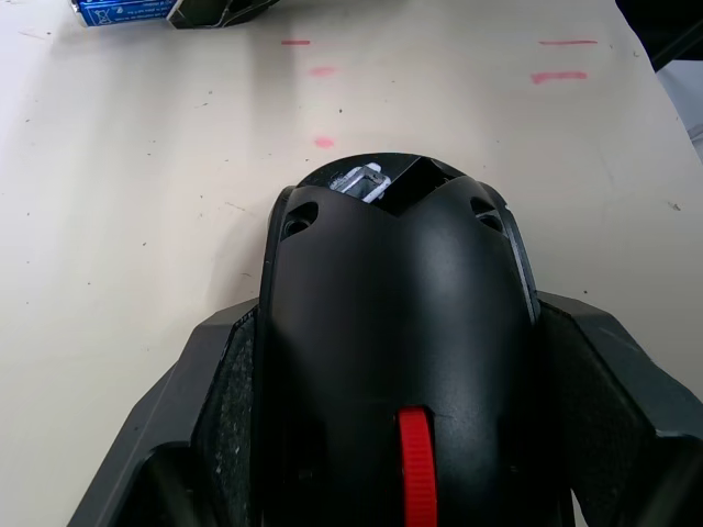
Q1. What is the distance between the camera and point column 483, row 495?
A1. 6.9 cm

Q2. What is the distance between the camera and point column 408, row 251?
A2. 8.6 cm

Q3. What is the distance between the camera and point column 564, row 159?
A3. 13.6 cm

Q4. What is the distance between the camera and point column 170, row 169?
A4. 13.5 cm

Q5. What is the distance between the camera and point column 471, row 399?
A5. 7.4 cm

Q6. What is the distance between the camera and point column 218, row 37?
A6. 16.4 cm

Q7. Measure point column 483, row 495 to point column 289, row 66, straight line.
A7. 14.8 cm

